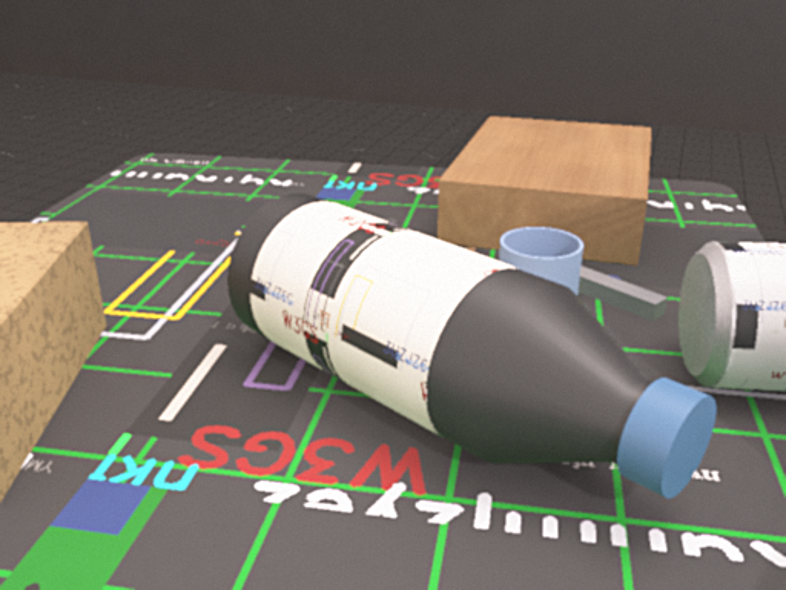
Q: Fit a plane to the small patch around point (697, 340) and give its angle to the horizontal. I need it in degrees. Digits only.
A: 90
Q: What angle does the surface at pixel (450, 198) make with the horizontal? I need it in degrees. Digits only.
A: 90
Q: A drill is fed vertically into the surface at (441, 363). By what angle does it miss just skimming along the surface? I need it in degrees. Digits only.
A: 21
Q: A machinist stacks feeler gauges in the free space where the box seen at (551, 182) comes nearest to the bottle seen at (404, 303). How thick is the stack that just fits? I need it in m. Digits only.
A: 0.085
